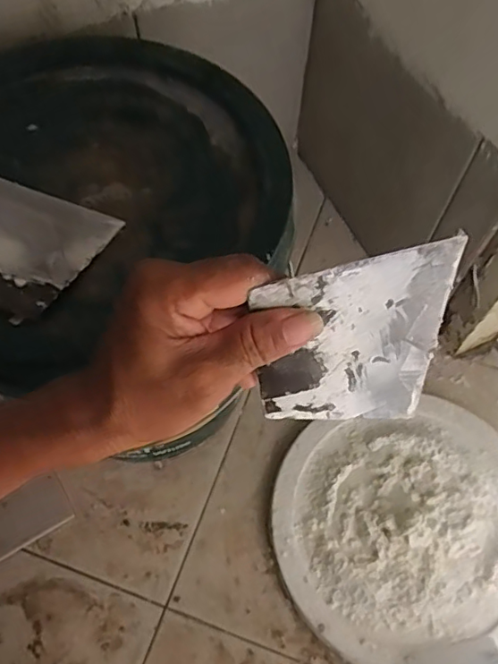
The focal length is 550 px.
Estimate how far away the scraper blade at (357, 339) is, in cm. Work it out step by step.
Edge pixels: (246, 302), (448, 302)
Real size ≈ 10.6 cm
Size in the image = 448 - 246 = 202 px
Depth = focal length * real size / size in the image = 550 * 10.6 / 202 = 28.9 cm
